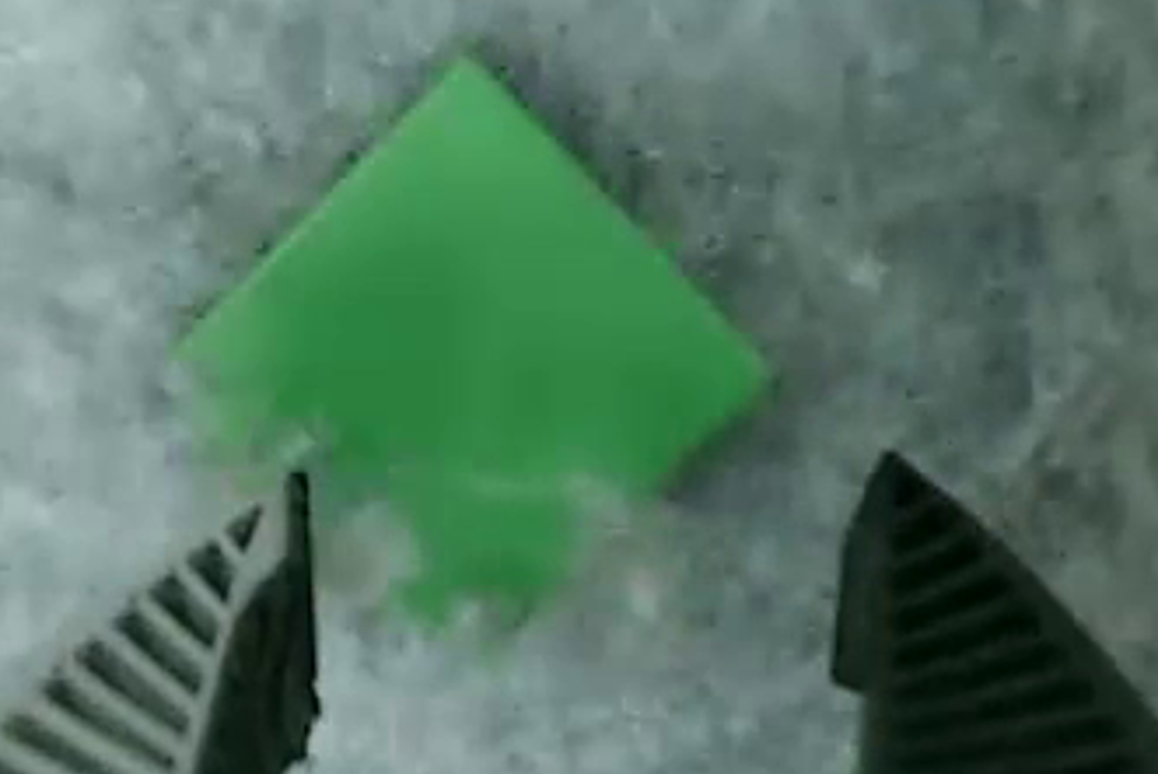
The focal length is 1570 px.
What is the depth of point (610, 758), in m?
0.145
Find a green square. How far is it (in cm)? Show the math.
Location: (474, 344)
Edges: (310, 214), (597, 501)
Apparent span = √((597 − 310)² + (501 − 214)²) = 406 px
Actual span ≈ 3.4 cm
Depth = focal length × actual span ÷ apparent span = 1570 × 3.4 ÷ 406 = 13.1 cm
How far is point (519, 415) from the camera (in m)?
0.132
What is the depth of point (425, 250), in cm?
12.9
